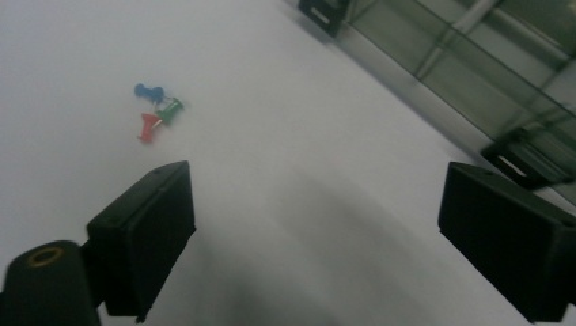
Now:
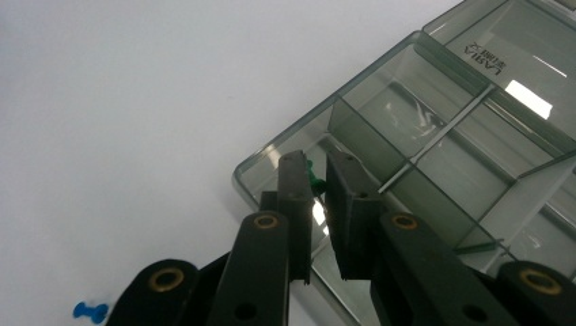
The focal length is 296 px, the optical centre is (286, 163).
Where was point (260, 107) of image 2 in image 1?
out of view
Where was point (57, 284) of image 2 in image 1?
[122, 60]
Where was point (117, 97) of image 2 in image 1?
out of view
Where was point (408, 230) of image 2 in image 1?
on the gripper
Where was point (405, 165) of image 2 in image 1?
moved
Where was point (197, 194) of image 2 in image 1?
out of view
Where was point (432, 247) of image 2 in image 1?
on the gripper
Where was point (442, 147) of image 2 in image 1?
out of view
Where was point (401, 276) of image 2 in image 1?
on the gripper
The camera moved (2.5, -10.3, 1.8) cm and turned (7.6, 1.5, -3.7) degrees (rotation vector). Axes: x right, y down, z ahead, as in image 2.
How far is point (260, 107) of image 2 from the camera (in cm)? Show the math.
Match in image 1: out of view, so can't triangulate
Depth by eye ~ 18.8 cm
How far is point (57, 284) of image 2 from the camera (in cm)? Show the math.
Match in image 1: (122, 60)
Lens distortion: small
With the camera's turn undone = (122, 60) rotated by (-7.6, -1.5, 3.7) degrees = (124, 91)
Parallax in y = 91 - 284 = -193 px
Pixels from centre = 91 - 163 = -72 px
Depth = (focal length * move down - pixels from centre * move ahead) / parallax = (296 * (-10.3) - (-72) * 1.8) / (-193) = (-3048.8 - (-129.6)) / (-193) = -2919.2 / (-193) = 15.1 cm
